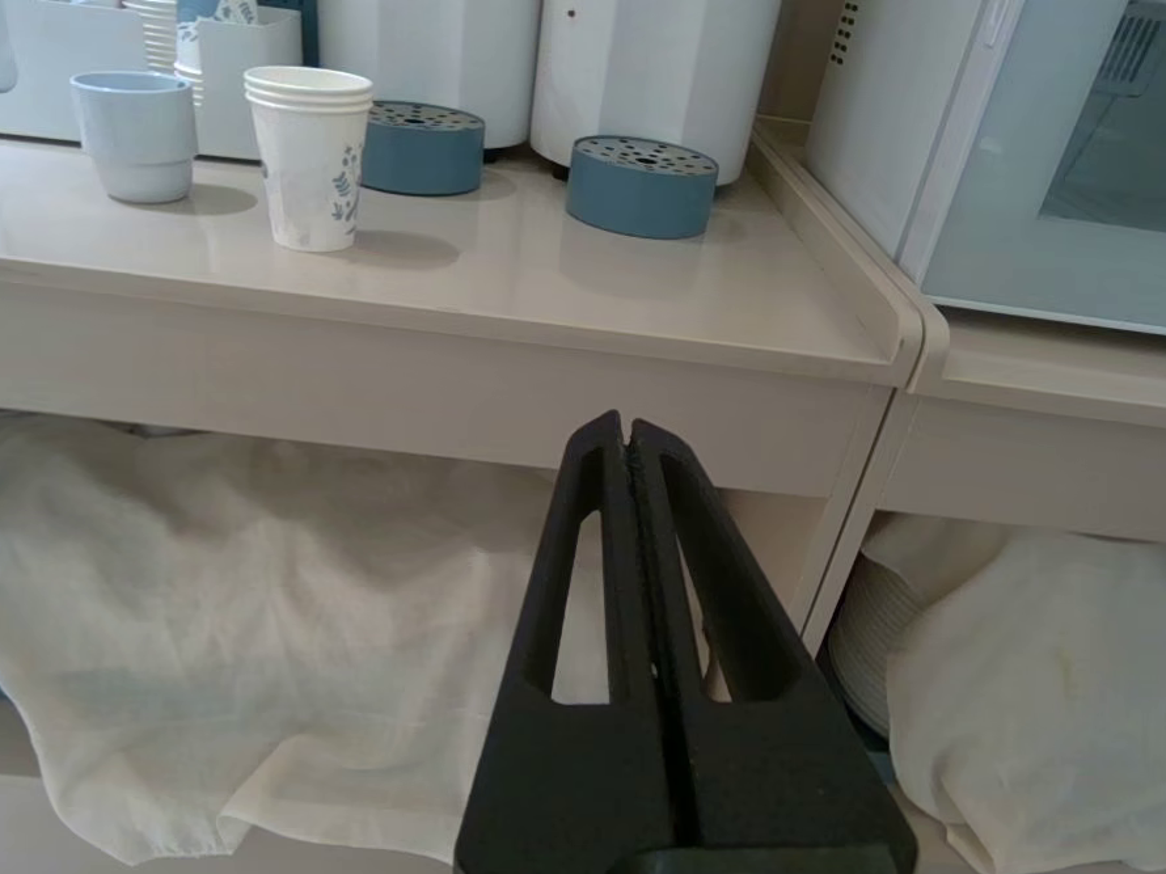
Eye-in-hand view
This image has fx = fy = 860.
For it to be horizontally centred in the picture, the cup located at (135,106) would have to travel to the right.
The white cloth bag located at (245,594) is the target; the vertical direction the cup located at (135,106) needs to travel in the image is down.
